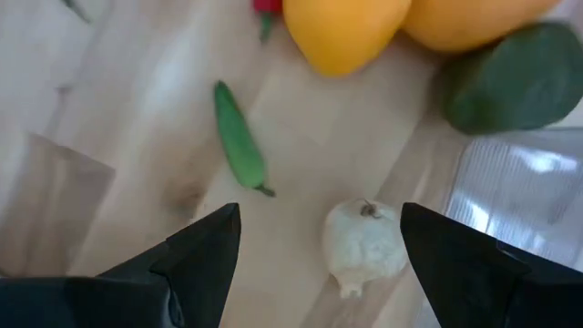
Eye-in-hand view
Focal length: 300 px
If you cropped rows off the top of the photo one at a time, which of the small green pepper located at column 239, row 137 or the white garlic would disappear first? the small green pepper
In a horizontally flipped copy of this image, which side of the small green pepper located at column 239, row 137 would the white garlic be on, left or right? left
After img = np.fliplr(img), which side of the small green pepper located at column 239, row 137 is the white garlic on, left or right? left
